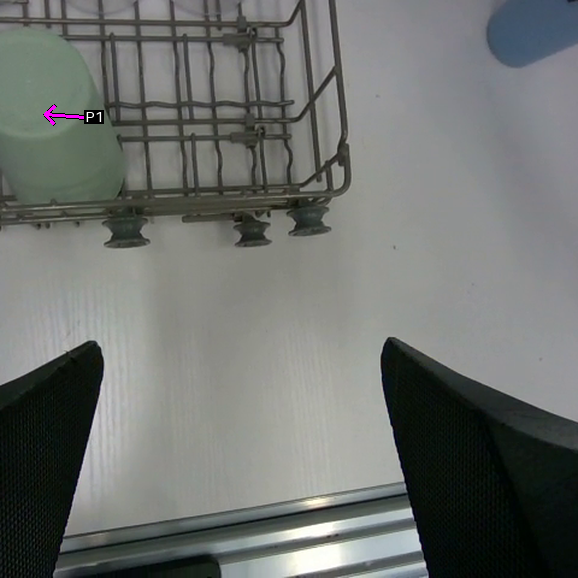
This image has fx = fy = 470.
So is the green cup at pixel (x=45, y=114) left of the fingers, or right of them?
left

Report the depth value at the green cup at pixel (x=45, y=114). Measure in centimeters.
approx. 23.5 cm

